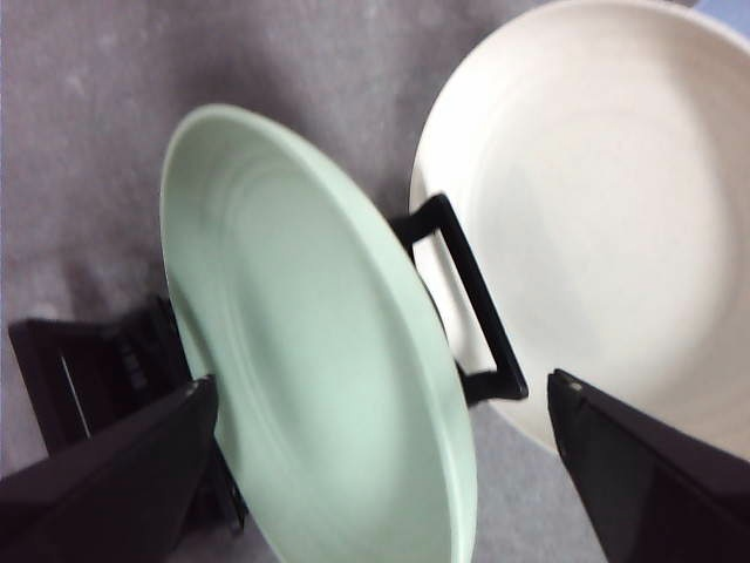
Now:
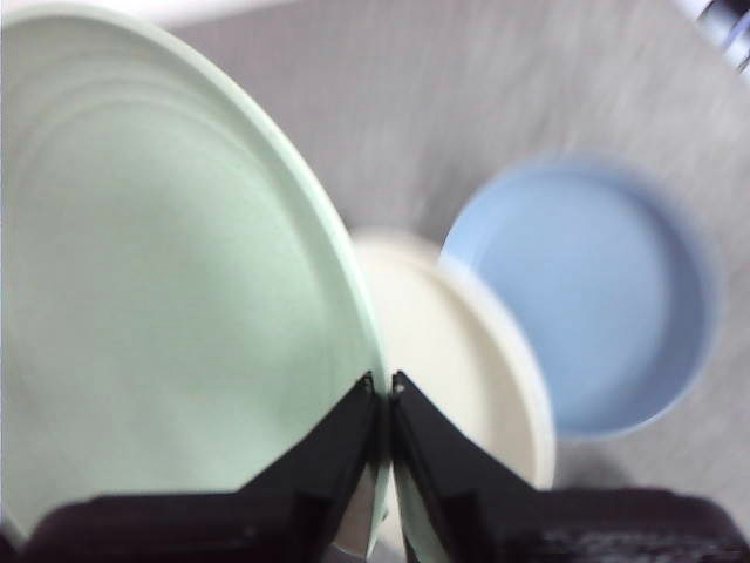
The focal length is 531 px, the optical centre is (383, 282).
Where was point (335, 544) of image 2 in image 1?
on the gripper
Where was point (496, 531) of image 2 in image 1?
on the gripper
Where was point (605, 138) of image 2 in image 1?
out of view
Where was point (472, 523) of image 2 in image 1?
on the gripper
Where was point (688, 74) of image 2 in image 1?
out of view
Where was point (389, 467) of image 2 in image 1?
on the gripper
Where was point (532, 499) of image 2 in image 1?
on the gripper
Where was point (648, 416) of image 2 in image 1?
out of view
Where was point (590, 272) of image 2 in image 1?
out of view
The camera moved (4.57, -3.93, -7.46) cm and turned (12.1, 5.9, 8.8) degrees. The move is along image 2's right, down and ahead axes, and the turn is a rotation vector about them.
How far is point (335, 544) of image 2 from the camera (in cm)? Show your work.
Match in image 1: it moves with the camera, so can't triangulate
Estimated depth: about 7.9 cm
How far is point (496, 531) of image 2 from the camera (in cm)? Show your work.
Match in image 1: it moves with the camera, so can't triangulate
Estimated depth: about 5.2 cm
